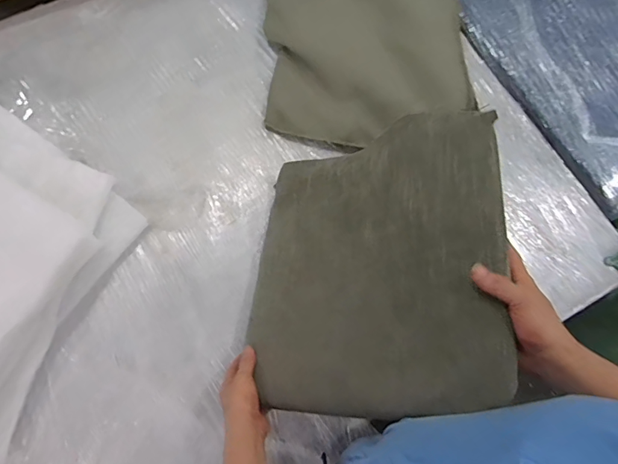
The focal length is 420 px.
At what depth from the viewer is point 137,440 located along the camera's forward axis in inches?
28.52

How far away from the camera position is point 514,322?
1.542ft

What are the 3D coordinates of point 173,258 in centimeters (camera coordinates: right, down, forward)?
(-26.8, 5.2, 83.2)

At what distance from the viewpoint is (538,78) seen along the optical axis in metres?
0.968

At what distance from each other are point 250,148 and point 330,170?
0.233 m

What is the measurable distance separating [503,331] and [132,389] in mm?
625

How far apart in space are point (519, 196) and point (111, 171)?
85.8 cm

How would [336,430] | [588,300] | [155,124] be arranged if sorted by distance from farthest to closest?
1. [155,124]
2. [588,300]
3. [336,430]

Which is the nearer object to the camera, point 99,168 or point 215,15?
point 99,168

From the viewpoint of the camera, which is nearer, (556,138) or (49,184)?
(49,184)

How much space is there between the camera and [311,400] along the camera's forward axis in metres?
0.577

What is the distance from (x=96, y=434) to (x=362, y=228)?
0.583m

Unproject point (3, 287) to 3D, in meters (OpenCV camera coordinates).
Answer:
(-0.545, 0.099, 0.752)

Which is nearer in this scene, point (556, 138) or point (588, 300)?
point (588, 300)

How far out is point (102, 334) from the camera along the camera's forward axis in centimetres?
78.9

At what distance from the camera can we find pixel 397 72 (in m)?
0.924

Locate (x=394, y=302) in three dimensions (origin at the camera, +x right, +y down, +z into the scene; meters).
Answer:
(0.111, 0.090, 0.544)

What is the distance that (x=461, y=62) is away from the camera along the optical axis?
938mm

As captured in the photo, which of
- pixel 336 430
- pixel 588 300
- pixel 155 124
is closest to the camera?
pixel 336 430

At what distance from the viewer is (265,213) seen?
2.871ft

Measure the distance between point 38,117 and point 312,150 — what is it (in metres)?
0.590

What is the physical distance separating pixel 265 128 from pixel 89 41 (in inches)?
18.38

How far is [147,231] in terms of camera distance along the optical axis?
0.853 meters
